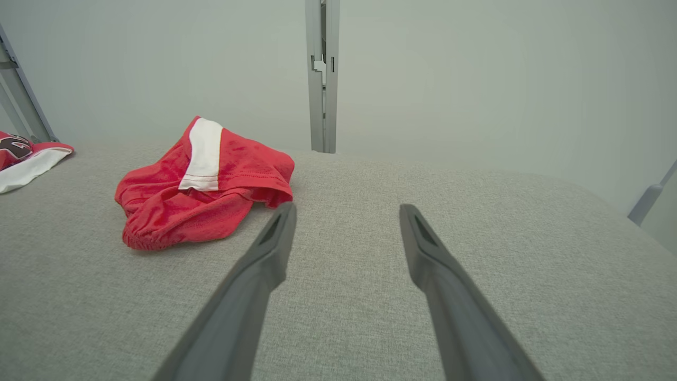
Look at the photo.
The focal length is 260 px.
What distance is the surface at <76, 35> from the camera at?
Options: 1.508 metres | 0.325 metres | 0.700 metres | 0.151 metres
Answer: 0.700 metres
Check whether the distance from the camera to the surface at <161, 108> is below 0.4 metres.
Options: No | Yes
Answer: No
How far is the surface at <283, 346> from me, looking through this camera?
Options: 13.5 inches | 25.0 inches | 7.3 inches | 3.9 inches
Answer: 7.3 inches
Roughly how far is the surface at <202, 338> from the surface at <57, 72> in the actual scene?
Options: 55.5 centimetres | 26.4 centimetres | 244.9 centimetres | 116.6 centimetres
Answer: 116.6 centimetres
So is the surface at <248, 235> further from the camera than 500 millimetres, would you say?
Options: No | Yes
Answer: No
